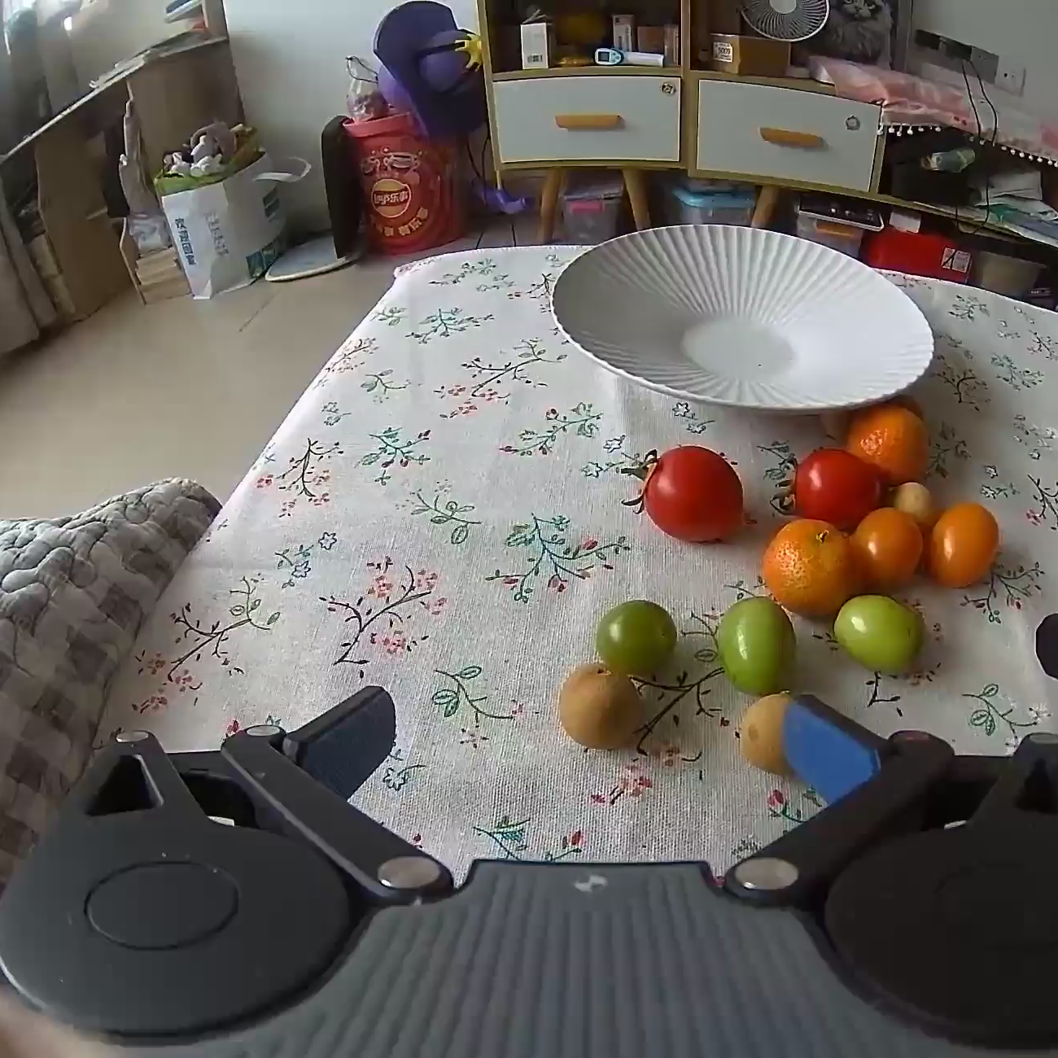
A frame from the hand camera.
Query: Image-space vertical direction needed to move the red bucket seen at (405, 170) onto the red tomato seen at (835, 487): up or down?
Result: Down
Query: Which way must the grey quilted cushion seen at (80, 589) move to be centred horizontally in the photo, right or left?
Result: Right
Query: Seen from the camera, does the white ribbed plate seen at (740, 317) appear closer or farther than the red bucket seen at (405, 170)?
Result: Closer
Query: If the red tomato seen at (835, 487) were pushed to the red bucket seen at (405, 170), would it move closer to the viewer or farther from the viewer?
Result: Farther
